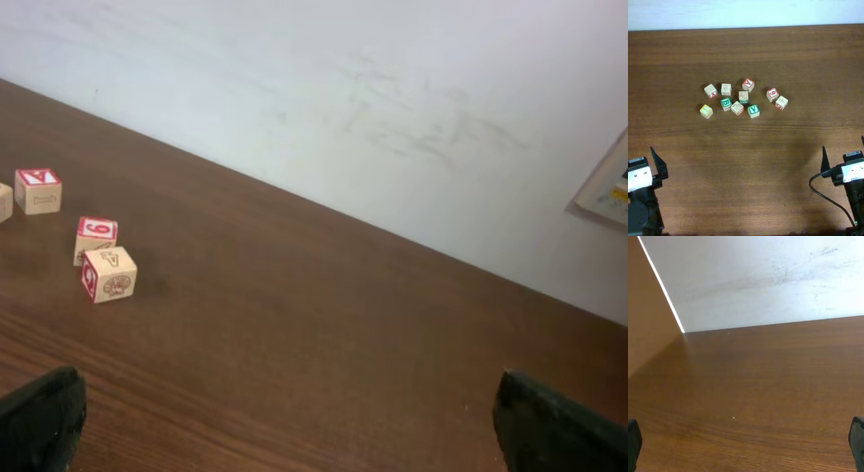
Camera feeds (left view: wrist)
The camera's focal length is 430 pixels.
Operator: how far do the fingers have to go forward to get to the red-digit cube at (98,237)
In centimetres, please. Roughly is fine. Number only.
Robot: 24
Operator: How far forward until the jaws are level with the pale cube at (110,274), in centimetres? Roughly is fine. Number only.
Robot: 20
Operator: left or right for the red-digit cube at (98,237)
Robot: left
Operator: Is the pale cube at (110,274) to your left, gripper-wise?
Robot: yep
